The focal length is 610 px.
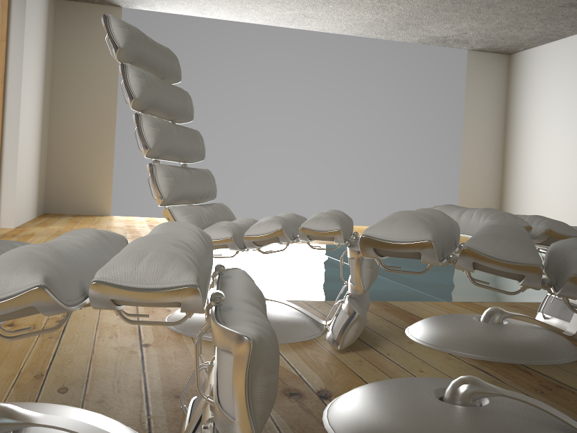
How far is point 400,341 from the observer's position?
77.6 inches

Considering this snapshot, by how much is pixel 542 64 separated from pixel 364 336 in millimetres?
6930

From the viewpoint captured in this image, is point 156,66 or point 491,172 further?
point 491,172

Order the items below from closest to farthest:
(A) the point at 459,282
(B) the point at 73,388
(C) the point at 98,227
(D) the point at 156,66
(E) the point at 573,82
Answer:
(B) the point at 73,388, (D) the point at 156,66, (A) the point at 459,282, (C) the point at 98,227, (E) the point at 573,82

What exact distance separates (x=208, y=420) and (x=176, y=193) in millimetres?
1143

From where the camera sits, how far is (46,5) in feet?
20.1

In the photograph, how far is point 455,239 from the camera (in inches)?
55.3

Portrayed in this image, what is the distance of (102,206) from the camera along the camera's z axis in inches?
282

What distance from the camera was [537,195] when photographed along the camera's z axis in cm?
785

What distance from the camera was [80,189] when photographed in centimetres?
707

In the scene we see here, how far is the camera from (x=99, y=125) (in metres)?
7.08

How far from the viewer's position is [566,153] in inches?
290

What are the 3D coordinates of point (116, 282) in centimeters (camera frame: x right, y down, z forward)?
(-19, 7, 69)

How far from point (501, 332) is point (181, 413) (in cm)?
110

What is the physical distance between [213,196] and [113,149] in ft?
17.0

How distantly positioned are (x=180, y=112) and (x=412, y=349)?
1144 mm

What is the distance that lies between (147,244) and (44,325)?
130 cm

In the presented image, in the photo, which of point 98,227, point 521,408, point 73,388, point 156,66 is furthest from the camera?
point 98,227

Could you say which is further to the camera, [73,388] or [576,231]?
[576,231]

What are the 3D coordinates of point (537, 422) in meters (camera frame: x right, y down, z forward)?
(0.47, 0.39, 1.18)

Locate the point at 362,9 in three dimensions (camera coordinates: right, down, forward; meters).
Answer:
(0.81, -2.27, 6.67)

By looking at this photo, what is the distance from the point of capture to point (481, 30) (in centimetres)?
727

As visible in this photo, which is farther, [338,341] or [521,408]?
[338,341]
